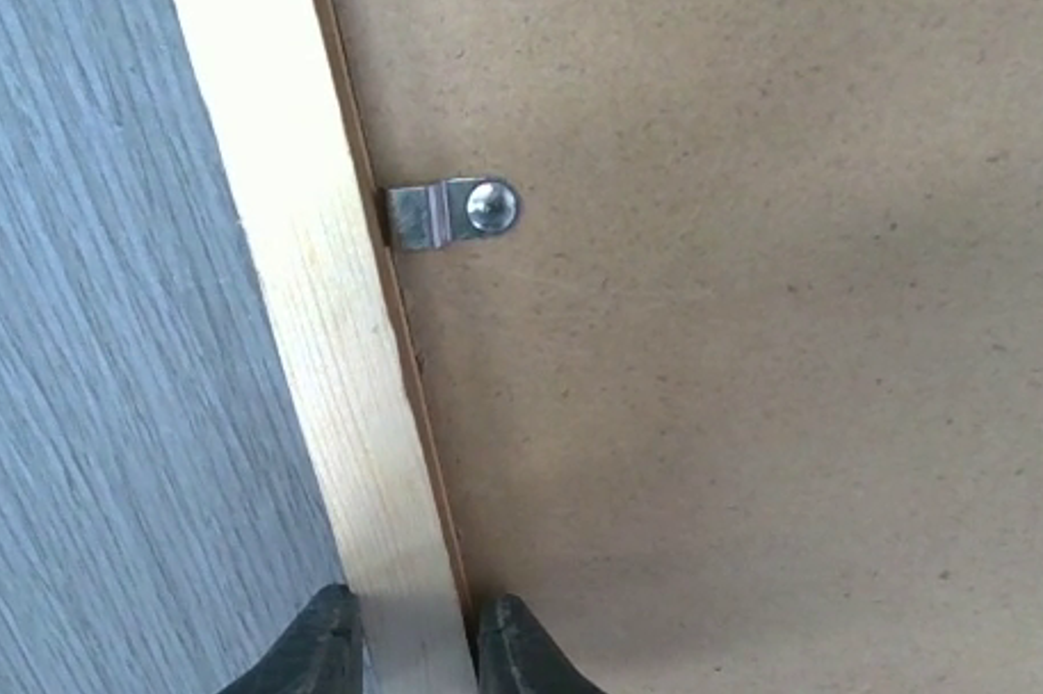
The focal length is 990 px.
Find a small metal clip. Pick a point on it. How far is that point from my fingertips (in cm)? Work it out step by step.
Where the fingertips would meet: at (420, 616), depth ≈ 14.9 cm
Small metal clip: at (462, 208), depth ≈ 12.6 cm
Ahead = object depth − fingertip depth = 12.6 − 14.9 = -2.3 cm
Right of the fingertips ≈ 0.6 cm
Down from the fingertips ≈ -5.5 cm
Distance = √(ahead² + right² + down²) = √((-2.3)² + 0.6² + (-5.5)²) = 6.0 cm
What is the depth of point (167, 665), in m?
0.173
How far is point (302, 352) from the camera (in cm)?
13.1
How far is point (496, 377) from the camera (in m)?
0.138
